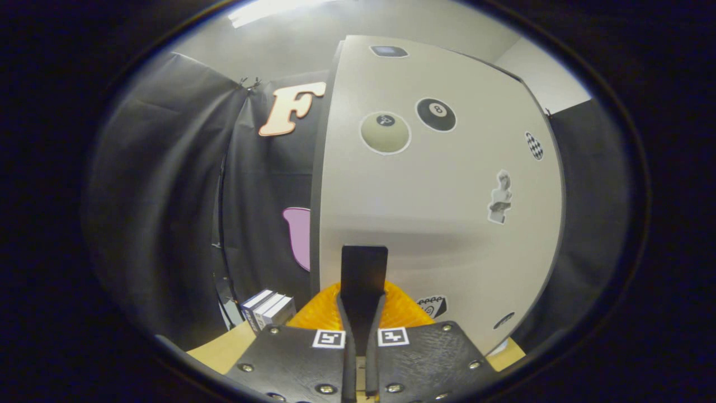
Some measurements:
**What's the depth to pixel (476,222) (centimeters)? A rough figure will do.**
Its depth is about 15 cm.

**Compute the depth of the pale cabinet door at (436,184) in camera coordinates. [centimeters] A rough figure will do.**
Depth: 15 cm.

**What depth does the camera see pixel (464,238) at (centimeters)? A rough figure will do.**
Roughly 15 cm.

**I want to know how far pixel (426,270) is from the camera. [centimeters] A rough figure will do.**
It's roughly 15 cm from the lens.

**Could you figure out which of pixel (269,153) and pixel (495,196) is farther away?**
Pixel (269,153), by depth.

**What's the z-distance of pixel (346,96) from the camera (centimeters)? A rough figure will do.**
It's about 15 cm away.

